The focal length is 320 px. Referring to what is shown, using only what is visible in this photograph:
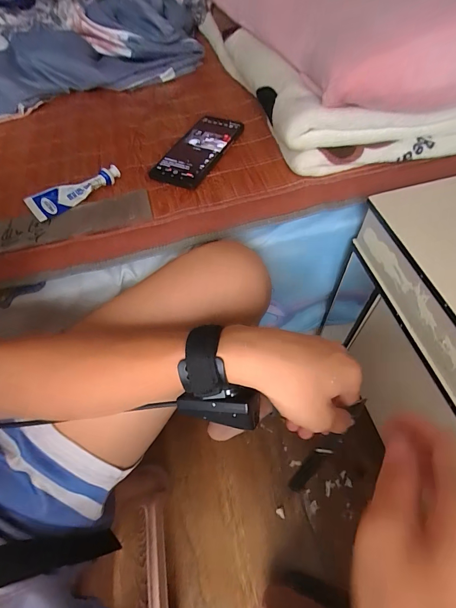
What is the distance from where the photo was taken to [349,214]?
399mm

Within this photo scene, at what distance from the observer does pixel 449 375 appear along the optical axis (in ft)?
1.022

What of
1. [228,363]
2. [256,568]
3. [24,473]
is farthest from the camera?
[256,568]

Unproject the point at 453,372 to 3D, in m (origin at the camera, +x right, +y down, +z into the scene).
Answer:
(0.215, 0.065, 0.305)

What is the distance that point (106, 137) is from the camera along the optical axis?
55.6 cm

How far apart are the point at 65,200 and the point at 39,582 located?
422mm

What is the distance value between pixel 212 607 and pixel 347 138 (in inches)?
32.91

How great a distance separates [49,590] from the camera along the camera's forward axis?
0.288m

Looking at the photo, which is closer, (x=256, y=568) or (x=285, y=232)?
(x=285, y=232)

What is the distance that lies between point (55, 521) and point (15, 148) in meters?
0.562

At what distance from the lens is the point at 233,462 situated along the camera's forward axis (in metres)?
0.729

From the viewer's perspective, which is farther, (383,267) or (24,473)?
(383,267)

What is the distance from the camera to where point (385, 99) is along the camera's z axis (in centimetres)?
38.7

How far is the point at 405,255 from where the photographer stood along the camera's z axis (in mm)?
332

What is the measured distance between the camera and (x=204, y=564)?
64.0 cm

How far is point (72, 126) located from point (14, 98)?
0.141m

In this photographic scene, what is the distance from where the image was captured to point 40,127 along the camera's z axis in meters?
0.573

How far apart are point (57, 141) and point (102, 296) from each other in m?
0.327

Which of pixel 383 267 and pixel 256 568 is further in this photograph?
pixel 256 568

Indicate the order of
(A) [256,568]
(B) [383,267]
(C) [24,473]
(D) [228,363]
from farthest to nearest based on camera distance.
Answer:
(A) [256,568], (B) [383,267], (C) [24,473], (D) [228,363]

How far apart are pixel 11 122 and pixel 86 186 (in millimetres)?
297

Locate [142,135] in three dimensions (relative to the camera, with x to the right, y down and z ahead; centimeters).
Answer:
(-13.9, -27.3, 52.0)

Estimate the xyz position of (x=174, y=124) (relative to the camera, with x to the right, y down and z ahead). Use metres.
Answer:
(-0.094, -0.317, 0.565)
